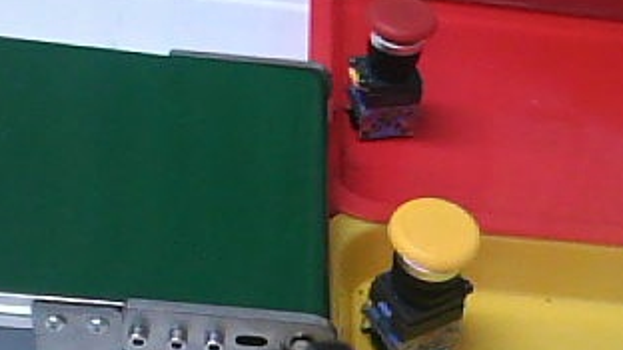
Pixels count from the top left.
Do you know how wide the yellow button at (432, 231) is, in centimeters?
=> 3.6 cm
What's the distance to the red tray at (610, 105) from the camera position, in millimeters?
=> 585 mm
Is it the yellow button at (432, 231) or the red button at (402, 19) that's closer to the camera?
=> the yellow button
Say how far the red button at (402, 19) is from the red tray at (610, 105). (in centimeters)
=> 16.2 cm
